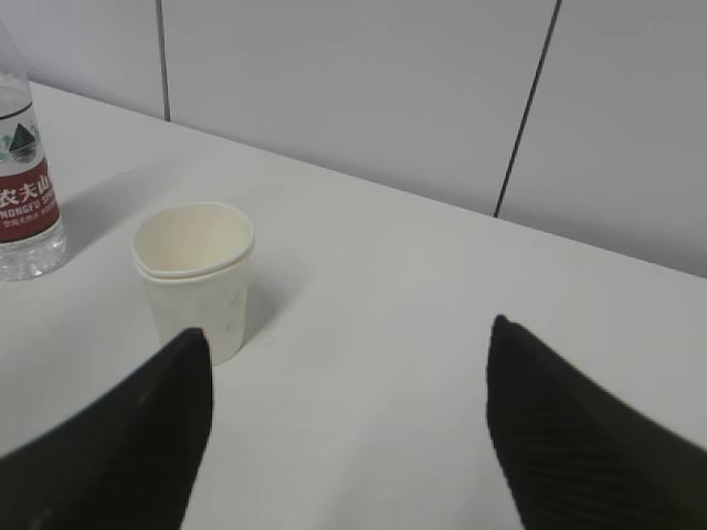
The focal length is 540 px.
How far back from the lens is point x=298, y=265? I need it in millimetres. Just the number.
455
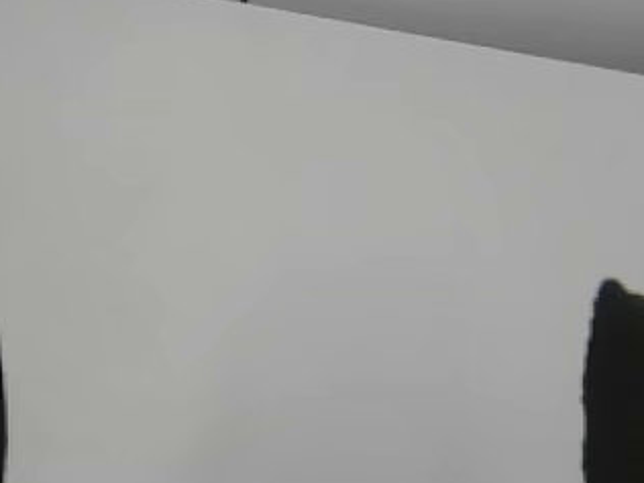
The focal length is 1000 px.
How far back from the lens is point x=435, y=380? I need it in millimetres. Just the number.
404
